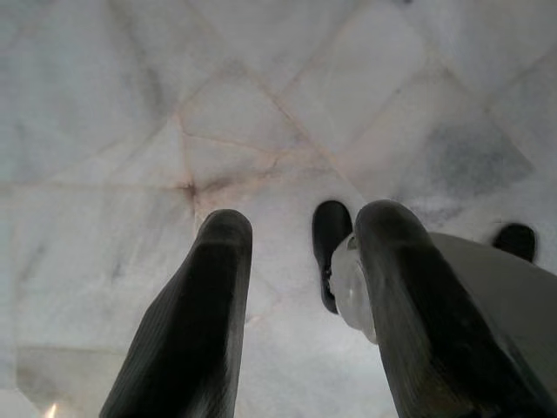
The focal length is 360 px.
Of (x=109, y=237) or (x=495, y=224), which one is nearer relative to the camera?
(x=495, y=224)

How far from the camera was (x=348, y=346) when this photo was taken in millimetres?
647

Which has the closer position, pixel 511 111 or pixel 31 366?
pixel 511 111

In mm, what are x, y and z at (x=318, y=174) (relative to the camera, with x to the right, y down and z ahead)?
(66, -60, 633)

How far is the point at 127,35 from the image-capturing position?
0.64 metres

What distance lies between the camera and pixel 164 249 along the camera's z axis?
26.13 inches

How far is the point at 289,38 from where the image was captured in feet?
2.04

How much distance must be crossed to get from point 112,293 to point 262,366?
12.52 inches

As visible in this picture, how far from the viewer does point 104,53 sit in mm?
647

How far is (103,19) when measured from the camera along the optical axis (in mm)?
644

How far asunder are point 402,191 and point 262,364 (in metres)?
0.41

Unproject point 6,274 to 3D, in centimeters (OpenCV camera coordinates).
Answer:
(-54.2, 13.1, 69.4)

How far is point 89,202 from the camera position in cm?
66.9

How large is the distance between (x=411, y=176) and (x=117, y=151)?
1.760 ft

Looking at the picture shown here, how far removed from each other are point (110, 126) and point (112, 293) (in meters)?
0.32

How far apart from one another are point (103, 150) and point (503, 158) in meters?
0.72

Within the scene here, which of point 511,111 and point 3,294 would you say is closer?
point 511,111

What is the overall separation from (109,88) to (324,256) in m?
0.50

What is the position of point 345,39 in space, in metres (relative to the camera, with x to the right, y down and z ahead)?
(0.112, -0.294, 0.616)

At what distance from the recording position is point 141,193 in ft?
2.17

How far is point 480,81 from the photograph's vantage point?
0.60 meters
